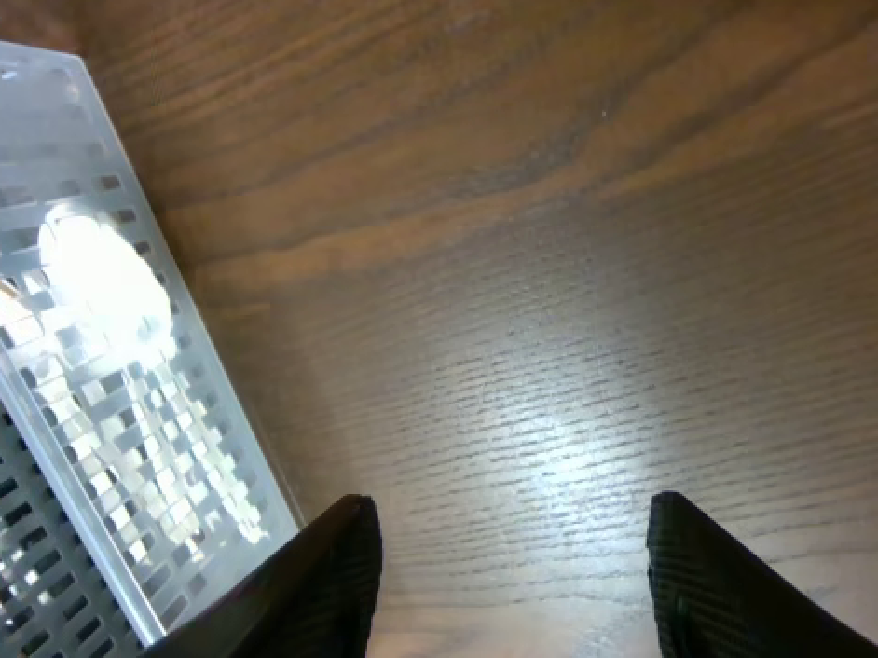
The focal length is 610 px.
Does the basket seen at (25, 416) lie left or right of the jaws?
Left

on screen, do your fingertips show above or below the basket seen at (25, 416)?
Below

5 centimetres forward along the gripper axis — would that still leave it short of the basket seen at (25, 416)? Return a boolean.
True

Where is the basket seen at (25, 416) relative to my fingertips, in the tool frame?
15.3 centimetres to the left, 3.6 centimetres down, 8.8 centimetres forward

